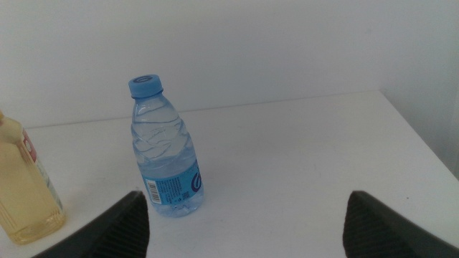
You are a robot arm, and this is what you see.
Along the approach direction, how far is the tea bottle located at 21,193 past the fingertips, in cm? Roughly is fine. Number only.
21
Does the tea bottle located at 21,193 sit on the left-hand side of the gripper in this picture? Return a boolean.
true
